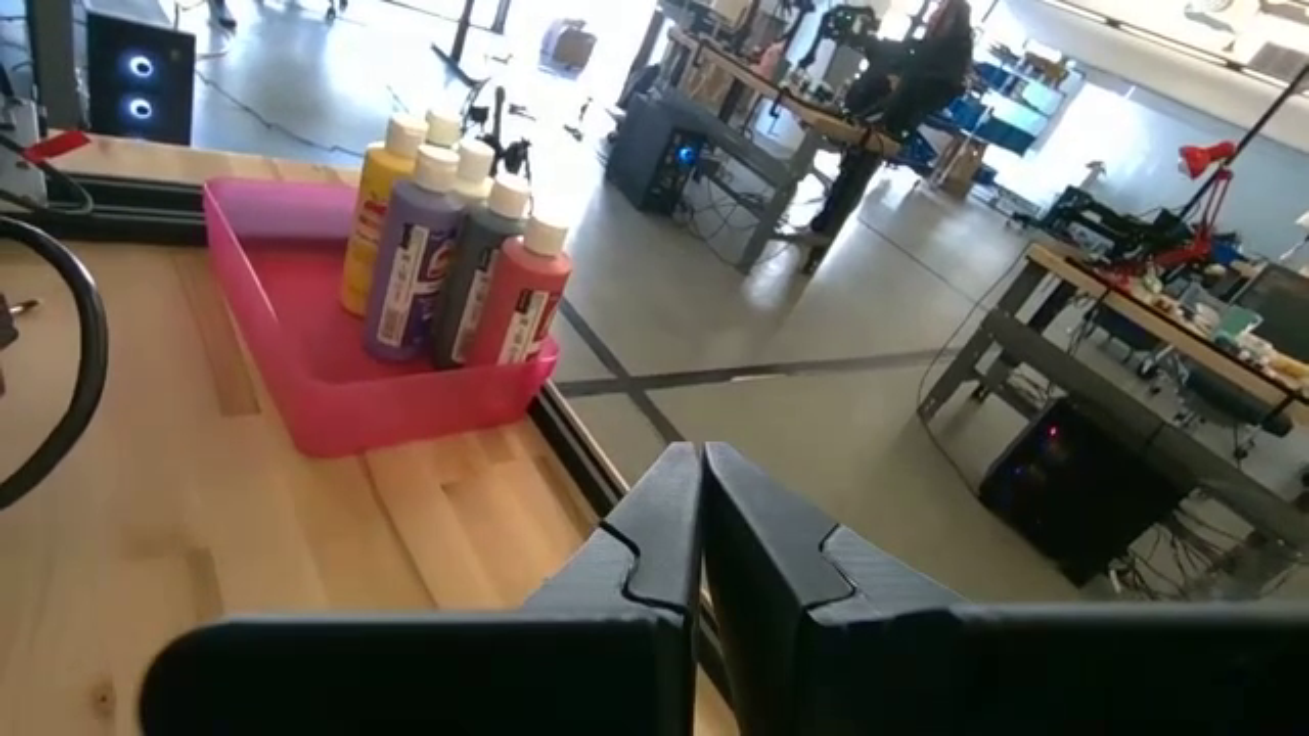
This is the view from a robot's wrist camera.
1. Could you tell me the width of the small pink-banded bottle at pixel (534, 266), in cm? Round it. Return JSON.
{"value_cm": 5}
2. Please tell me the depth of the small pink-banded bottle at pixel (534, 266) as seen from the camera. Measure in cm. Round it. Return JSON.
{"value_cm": 44}
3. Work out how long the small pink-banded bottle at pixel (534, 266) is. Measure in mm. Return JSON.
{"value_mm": 104}
